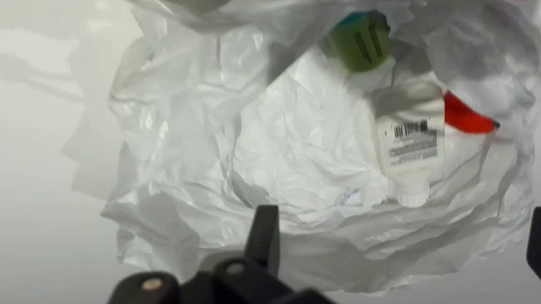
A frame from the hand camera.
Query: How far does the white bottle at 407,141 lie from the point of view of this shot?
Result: around 0.371 metres
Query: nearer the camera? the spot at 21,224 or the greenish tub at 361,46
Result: the greenish tub at 361,46
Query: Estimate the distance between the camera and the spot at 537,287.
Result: around 0.580 metres
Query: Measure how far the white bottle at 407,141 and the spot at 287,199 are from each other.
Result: around 0.131 metres
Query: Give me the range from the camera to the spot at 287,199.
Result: around 0.443 metres
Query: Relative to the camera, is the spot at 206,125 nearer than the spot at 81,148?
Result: yes
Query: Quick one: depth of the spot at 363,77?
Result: around 0.368 metres
